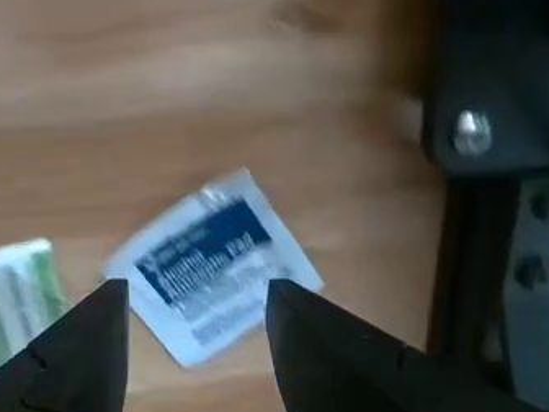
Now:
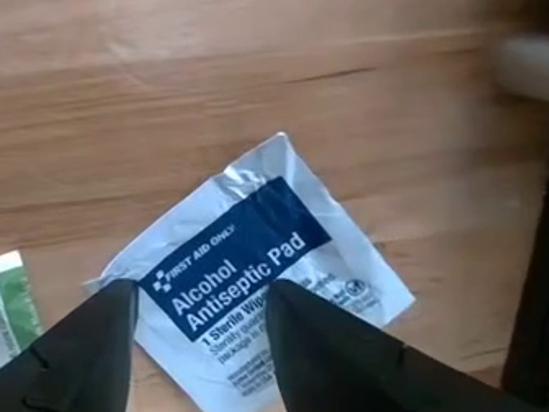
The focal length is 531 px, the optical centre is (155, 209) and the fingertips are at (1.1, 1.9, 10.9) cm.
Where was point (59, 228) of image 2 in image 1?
[80, 223]
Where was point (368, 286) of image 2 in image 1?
[292, 274]
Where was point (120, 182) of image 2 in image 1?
[126, 194]
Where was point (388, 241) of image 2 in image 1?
[318, 245]
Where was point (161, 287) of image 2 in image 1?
[150, 267]
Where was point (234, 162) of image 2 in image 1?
[208, 184]
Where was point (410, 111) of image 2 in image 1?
[332, 151]
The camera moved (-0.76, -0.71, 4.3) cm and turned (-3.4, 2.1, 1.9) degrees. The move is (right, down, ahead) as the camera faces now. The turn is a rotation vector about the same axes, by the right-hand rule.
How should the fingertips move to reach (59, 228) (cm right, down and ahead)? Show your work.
Match in image 1: (80, 223)
Lens distortion: small
Without the rotation = (80, 223) rotated by (3.4, -2.1, -1.9) degrees = (60, 194)
Shift in y = 194 - 228 = -34 px
Pixels from centre = 194 - 209 = -15 px
Depth = (focal length · move down - pixels from centre · move ahead) / shift = (531 · (-0.71) - (-15) · 4.3) / (-34) = (-377.01 - (-64.5)) / (-34) = -312.51 / (-34) = 9.2 cm
Right of the camera = (x - centre x) · depth / focal length = (59 - 155) · 9.2 / 531 = -1.7 cm
Down from the camera = (y - centre y) · depth / focal length = (228 - 209) · 9.2 / 531 = 0.3 cm
Offset = (right, down, depth) - fingertips = (-1.7, 0.3, 9.2) - (1.1, 1.9, 10.9) = (-2.8, -1.6, -1.7) cm
If I closed now, would that point be between the fingertips? no
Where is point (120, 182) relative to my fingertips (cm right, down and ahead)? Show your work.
Match in image 1: (126, 194)
Lens distortion: small
Without the rotation = (126, 194) rotated by (3.4, -2.1, -1.9) degrees = (105, 164)
Shift in y = 164 - 182 = -18 px
Pixels from centre = 164 - 209 = -45 px
Depth = (focal length · move down - pixels from centre · move ahead) / shift = (531 · (-0.71) - (-45) · 4.3) / (-18) = (-377.01 - (-193.5)) / (-18) = -183.51 / (-18) = 10.2 cm
Right of the camera = (x - centre x) · depth / focal length = (120 - 155) · 10.2 / 531 = -0.7 cm
Down from the camera = (y - centre y) · depth / focal length = (182 - 209) · 10.2 / 531 = -0.5 cm
Offset = (right, down, depth) - fingertips = (-0.7, -0.5, 10.2) - (1.1, 1.9, 10.9) = (-1.8, -2.4, -0.7) cm
If I closed now, would that point be between the fingertips? no
